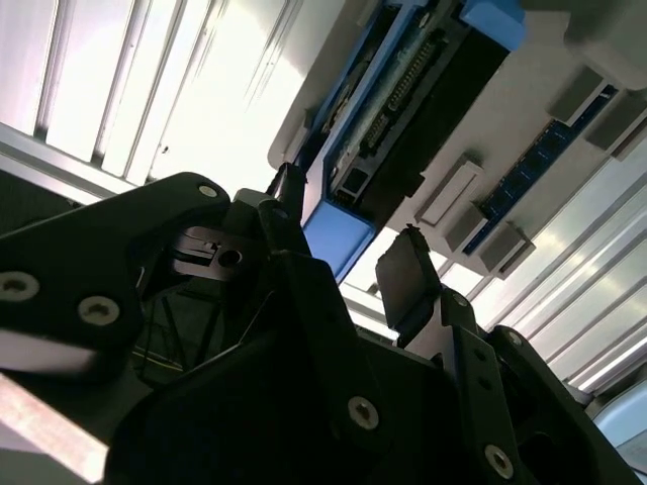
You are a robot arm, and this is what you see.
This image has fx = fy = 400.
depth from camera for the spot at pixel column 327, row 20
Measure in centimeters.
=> Measured from the camera, the spot at pixel column 327, row 20 is 24 cm away.
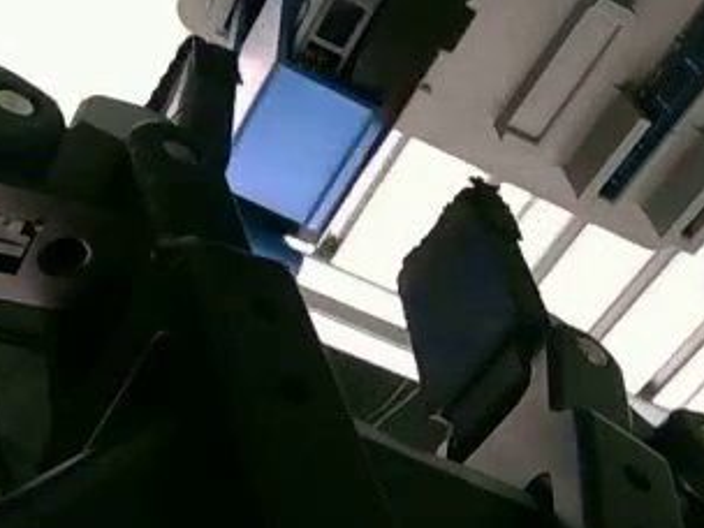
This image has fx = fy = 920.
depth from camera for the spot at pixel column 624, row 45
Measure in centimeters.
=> Measured from the camera, the spot at pixel column 624, row 45 is 30 cm away.
